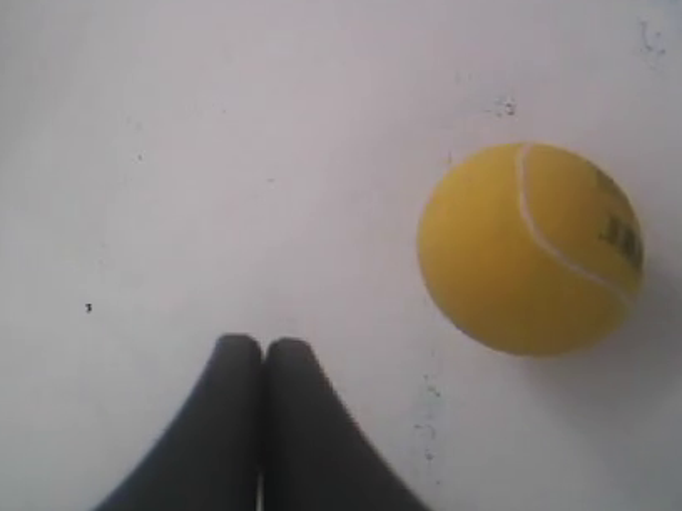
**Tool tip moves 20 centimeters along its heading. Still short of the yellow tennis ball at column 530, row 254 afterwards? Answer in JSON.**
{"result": false}

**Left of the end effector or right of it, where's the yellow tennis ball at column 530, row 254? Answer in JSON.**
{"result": "right"}

